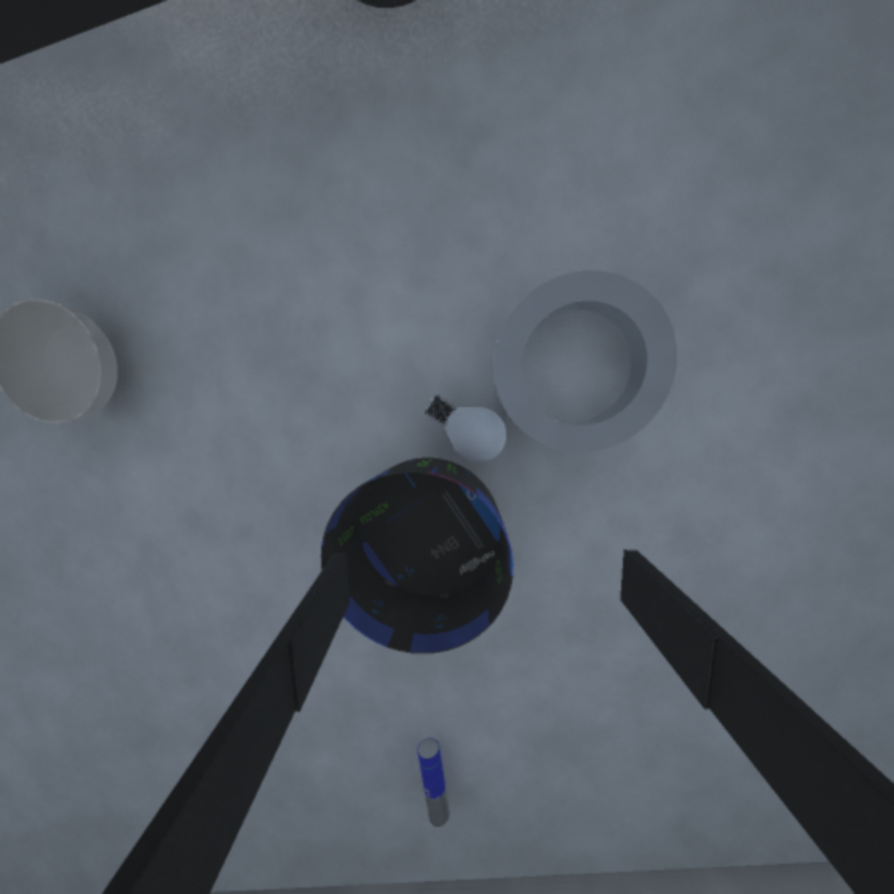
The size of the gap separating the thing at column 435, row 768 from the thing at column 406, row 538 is 5.1 inches.
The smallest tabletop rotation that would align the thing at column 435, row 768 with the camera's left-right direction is 82°.
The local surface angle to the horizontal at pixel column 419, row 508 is 0°.
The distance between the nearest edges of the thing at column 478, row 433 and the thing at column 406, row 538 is 0.3 inches.
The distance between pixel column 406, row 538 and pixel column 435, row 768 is 7.5 inches.
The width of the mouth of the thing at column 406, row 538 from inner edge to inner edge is 4.5 inches.
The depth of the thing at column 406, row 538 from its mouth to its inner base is 2.3 inches.
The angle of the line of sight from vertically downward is 10°.
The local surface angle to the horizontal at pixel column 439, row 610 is 86°.
